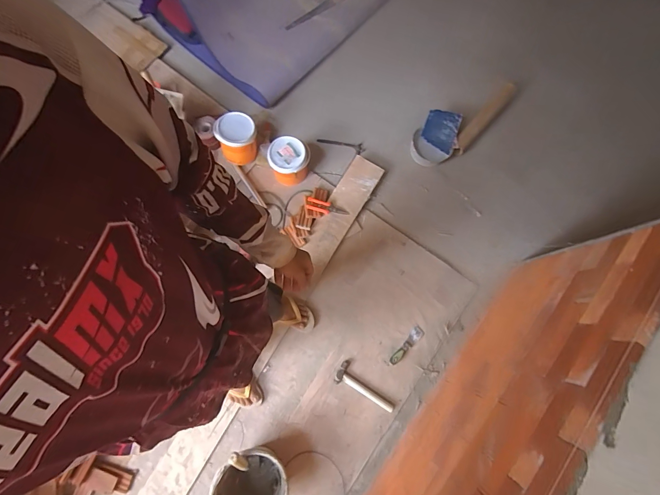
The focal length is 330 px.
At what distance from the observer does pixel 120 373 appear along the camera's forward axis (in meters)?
0.26

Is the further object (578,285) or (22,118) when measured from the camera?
(578,285)

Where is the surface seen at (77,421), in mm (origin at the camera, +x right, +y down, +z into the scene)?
(-191, 132, 251)

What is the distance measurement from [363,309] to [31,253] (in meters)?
1.27

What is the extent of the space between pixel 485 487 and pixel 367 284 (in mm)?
797

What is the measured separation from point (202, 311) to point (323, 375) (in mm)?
1057

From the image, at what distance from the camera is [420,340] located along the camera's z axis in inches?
53.46

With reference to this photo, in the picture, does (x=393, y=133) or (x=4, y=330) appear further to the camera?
(x=393, y=133)

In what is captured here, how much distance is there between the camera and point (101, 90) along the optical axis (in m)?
0.24

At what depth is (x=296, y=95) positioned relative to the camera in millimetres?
1672

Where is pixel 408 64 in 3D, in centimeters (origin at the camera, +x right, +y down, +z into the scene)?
(40.1, -93.0, 168.3)

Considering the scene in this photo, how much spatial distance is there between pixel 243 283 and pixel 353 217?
96.9cm

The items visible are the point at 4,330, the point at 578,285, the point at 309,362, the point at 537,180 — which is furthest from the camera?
the point at 537,180

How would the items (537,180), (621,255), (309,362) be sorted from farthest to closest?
(537,180) > (309,362) > (621,255)

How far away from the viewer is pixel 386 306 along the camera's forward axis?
1.39 meters

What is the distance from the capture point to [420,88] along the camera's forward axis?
1.64m

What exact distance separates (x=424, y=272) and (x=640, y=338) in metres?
0.79

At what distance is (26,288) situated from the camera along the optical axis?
176 millimetres

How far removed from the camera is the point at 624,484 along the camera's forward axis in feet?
1.72

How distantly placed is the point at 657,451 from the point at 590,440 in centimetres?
10.7

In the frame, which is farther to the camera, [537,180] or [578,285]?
[537,180]

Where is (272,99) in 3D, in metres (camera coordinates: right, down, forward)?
(-0.290, -0.742, 1.666)

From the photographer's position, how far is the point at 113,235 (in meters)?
0.22
